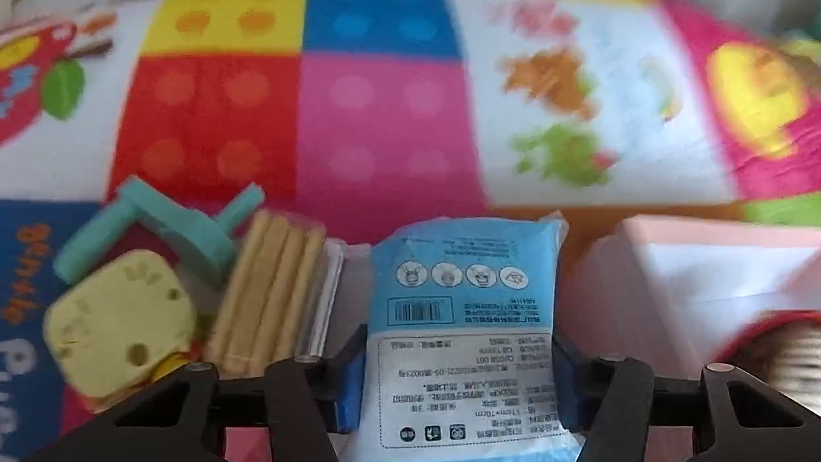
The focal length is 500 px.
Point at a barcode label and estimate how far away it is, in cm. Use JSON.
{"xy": [405, 312], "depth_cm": 13.5}
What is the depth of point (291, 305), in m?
0.17
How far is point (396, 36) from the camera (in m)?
0.29
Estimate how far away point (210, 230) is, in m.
0.17
